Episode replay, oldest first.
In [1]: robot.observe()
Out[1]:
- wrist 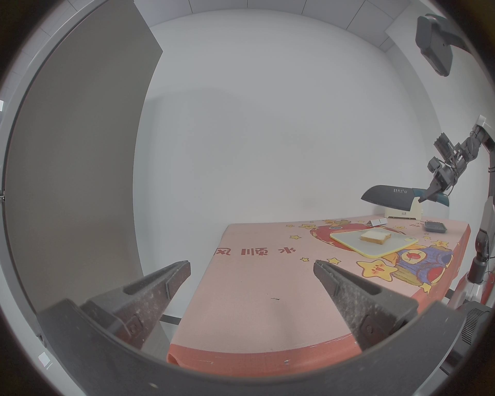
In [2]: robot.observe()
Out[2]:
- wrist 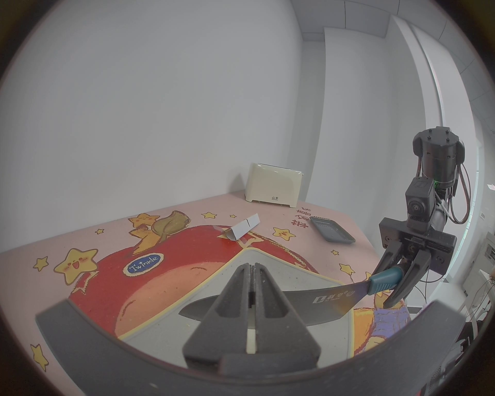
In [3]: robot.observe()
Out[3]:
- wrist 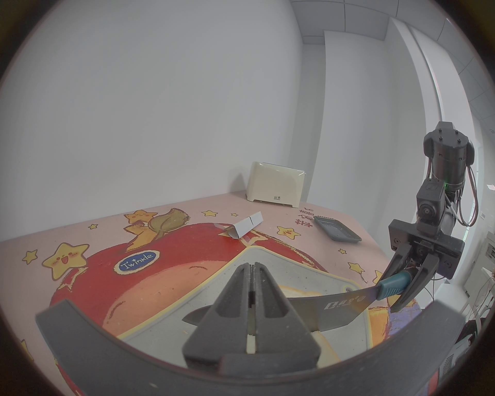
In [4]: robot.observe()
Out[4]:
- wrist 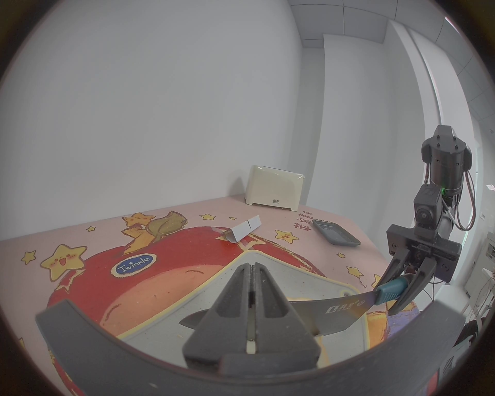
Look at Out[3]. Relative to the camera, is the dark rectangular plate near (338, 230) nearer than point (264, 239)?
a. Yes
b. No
b.
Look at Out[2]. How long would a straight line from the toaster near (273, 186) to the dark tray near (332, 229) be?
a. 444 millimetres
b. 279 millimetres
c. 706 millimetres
b.
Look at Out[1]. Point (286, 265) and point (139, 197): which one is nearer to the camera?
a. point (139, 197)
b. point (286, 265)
b.
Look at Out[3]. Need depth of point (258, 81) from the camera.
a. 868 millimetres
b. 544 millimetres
b.
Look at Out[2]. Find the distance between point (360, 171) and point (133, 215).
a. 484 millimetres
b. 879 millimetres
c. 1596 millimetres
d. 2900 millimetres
c.
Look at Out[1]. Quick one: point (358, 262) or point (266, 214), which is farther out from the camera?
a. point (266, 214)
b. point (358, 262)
a.
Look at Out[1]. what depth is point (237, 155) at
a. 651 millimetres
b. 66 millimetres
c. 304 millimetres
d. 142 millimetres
a.
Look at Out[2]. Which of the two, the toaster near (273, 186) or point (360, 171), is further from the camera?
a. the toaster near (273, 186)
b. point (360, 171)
b.
